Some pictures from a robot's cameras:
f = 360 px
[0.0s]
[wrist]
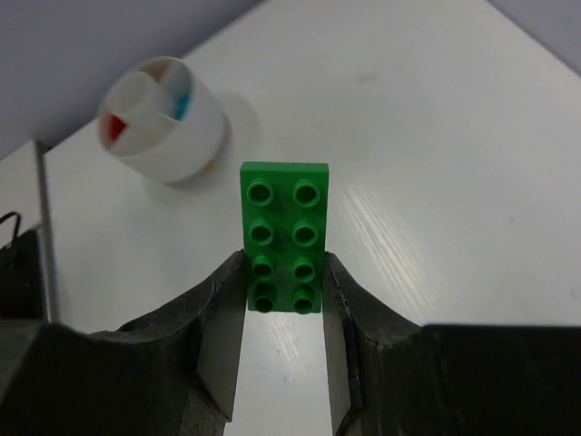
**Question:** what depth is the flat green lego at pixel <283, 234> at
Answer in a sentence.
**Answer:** From where the picture was taken, the flat green lego at pixel <283, 234> is about 5.3 inches away.

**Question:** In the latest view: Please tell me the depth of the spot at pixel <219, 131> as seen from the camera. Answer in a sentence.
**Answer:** Measured from the camera, the spot at pixel <219, 131> is 18.6 inches away.

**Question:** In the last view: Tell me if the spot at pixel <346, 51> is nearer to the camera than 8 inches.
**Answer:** No

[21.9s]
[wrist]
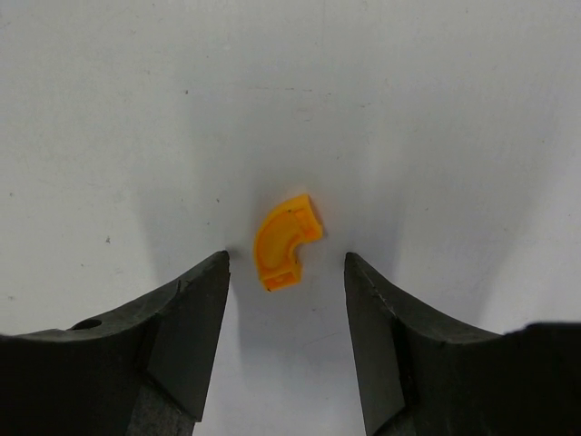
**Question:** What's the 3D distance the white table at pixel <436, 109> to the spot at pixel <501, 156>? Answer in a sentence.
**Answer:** The white table at pixel <436, 109> and the spot at pixel <501, 156> are 1.2 inches apart.

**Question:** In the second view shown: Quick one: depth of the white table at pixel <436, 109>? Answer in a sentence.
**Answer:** Judging by eye, the white table at pixel <436, 109> is 4.7 inches from the camera.

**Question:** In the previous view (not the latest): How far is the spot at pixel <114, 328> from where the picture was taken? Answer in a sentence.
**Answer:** Looking through the camera, the spot at pixel <114, 328> is about 18.0 inches away.

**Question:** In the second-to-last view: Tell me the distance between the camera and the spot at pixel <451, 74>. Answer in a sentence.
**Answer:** The camera depth at the spot at pixel <451, 74> is 16.5 inches.

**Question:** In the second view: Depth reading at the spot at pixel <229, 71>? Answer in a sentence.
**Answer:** The camera sees the spot at pixel <229, 71> at a depth of 4.6 inches.

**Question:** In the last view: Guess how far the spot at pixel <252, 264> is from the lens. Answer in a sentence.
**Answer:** Seen from the camera, the spot at pixel <252, 264> lies at a depth of 6.0 inches.

